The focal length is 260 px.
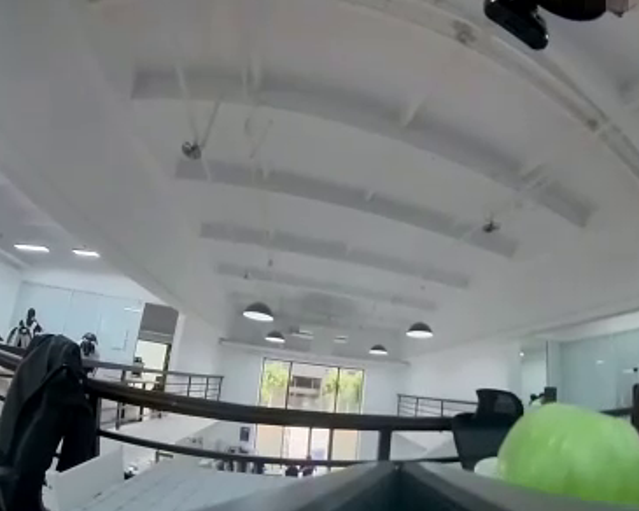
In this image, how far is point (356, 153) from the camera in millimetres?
3256

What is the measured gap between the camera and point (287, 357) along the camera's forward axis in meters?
6.325

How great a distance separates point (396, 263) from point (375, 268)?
0.424m

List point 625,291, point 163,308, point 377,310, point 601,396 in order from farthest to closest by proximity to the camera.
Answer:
1. point 377,310
2. point 163,308
3. point 601,396
4. point 625,291

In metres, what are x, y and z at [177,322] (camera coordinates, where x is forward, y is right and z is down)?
(5.225, -2.923, 1.212)

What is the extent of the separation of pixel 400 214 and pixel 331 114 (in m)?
1.850

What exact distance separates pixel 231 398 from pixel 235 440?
1.071 m

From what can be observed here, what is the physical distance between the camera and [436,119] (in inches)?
98.85

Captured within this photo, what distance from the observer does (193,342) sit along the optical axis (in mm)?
5567

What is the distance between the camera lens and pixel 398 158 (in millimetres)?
3147

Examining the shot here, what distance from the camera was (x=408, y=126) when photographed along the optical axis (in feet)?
8.633

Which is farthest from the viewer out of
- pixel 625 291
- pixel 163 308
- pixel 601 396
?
pixel 163 308

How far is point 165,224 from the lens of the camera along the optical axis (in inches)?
171.21

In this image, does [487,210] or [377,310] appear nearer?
[487,210]

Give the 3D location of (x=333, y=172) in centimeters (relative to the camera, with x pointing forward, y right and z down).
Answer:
(362.7, 16.0, -110.4)

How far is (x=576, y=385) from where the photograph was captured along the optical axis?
3086mm

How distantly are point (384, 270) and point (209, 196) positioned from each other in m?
3.316

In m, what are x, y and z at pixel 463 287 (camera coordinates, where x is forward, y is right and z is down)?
(4.976, 2.965, 0.568)

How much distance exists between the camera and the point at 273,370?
622.1cm

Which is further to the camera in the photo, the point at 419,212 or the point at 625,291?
the point at 419,212

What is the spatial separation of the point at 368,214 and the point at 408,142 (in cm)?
161.6

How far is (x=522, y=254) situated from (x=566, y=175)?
1.779 m
